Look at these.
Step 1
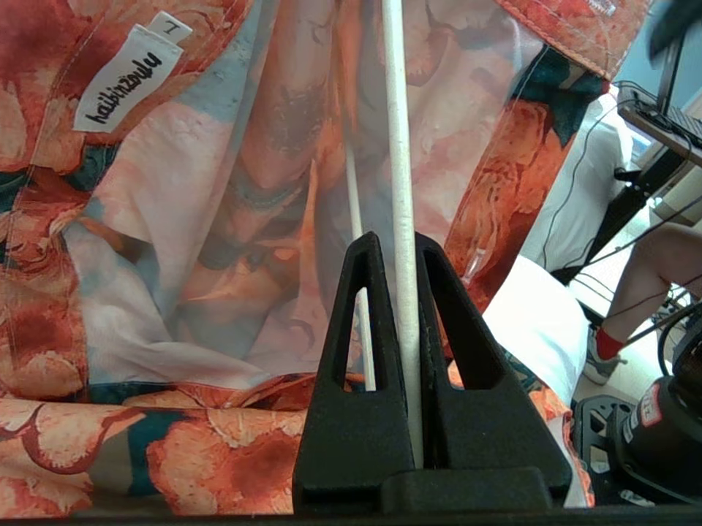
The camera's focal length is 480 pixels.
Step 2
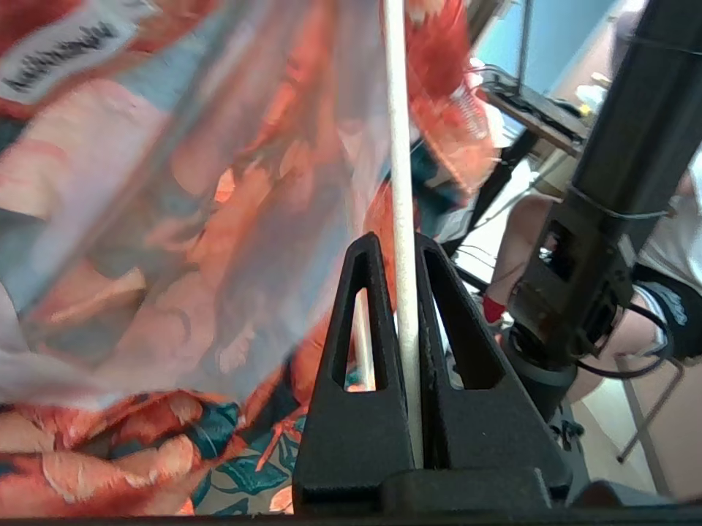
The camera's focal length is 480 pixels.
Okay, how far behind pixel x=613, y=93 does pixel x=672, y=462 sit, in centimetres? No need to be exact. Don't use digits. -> One hundred five centimetres.
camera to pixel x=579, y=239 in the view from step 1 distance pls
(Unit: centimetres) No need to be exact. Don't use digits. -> One hundred twenty-two centimetres.
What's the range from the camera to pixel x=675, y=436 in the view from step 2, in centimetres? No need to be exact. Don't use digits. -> One hundred thirty-eight centimetres.
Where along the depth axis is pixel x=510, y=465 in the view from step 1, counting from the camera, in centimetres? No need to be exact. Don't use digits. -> Seven centimetres.
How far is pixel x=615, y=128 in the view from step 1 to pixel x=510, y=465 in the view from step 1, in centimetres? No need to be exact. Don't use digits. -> One hundred forty centimetres.
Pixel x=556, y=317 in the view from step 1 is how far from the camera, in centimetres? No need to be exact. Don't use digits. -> Fifty-eight centimetres.
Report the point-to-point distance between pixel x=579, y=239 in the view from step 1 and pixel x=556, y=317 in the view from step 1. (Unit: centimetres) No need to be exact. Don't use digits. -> Seventy-three centimetres.
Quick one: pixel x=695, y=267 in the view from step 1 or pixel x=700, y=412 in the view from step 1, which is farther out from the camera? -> Pixel x=695, y=267 in the view from step 1.
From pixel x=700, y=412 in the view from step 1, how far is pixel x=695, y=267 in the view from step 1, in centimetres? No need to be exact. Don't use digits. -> Ninety-seven centimetres.
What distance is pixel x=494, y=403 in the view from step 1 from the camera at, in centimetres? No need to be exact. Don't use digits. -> Eight centimetres.
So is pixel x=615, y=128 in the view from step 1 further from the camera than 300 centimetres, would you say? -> No.
